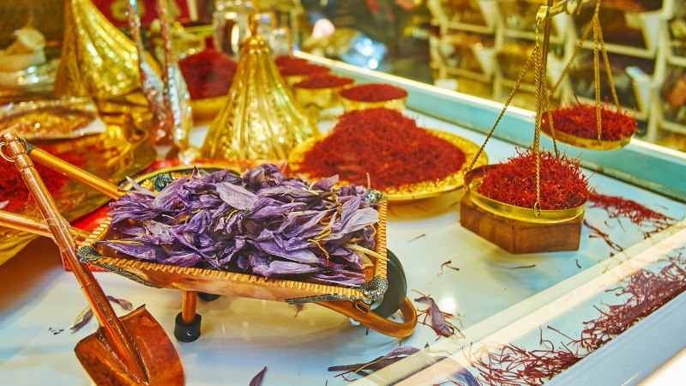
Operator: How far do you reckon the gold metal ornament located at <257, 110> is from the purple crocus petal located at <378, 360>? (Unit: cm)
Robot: Approximately 29.1 centimeters
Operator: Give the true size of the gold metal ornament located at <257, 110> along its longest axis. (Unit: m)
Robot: Approximately 0.125 meters
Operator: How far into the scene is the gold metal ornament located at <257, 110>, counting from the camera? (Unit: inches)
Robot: Approximately 24.8 inches
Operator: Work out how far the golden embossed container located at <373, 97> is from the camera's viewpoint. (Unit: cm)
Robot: Approximately 70.0 centimeters
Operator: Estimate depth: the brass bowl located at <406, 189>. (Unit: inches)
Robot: Approximately 21.0 inches
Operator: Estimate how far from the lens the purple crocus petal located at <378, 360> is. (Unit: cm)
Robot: Approximately 41.1 centimeters
